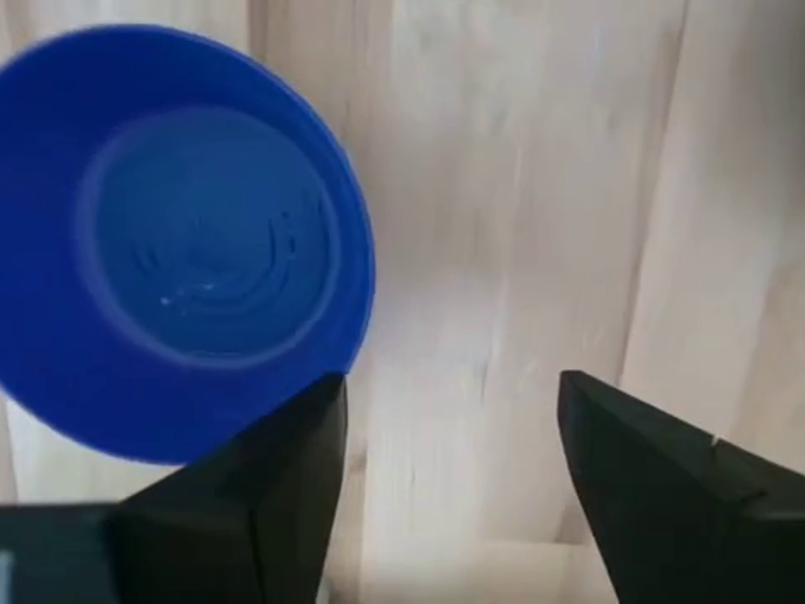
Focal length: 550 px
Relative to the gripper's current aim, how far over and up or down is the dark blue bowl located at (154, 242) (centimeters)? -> I'd say 9.7 cm to the left and 1.2 cm up.
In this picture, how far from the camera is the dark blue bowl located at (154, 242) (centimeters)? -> Close to 18.6 cm.
